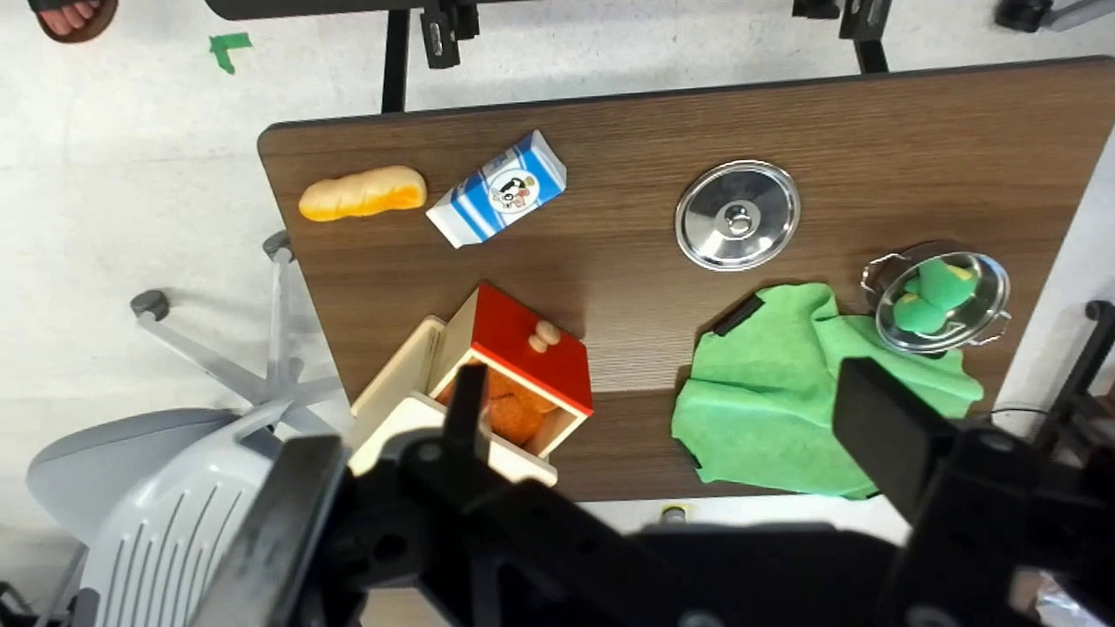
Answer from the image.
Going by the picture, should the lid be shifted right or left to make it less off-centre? left
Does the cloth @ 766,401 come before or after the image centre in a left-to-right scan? after
